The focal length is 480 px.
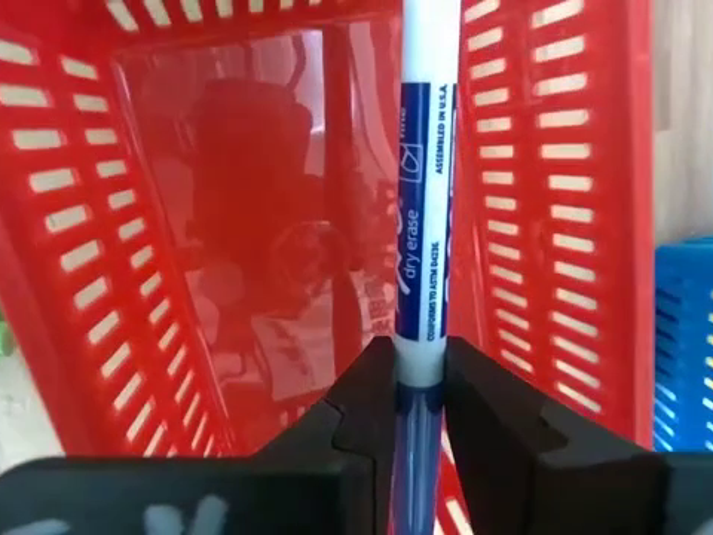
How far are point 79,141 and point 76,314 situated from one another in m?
0.037

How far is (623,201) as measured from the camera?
9.6 cm

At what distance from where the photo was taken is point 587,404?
0.123 metres

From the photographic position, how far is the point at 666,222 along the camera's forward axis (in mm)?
163

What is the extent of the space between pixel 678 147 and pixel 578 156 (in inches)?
3.26

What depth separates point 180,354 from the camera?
127mm

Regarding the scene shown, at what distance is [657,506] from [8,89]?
0.102 meters

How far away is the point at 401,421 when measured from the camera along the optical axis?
0.098m

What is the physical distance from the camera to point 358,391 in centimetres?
7.7

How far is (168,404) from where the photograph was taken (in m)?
0.114

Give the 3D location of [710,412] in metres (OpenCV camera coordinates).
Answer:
(0.108, 0.044, 0.142)

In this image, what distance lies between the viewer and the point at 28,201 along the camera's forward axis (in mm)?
79

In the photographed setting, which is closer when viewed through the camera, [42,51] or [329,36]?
[42,51]

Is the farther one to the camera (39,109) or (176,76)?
(176,76)

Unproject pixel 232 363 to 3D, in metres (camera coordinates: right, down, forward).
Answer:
(-0.036, 0.028, 0.142)

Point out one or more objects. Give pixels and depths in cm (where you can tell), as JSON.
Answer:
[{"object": "red mesh basket", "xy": [193, 223]}, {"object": "blue label", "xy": [418, 179], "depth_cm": 8.7}]

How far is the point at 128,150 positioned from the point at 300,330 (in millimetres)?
67

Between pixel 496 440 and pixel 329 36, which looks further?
pixel 329 36
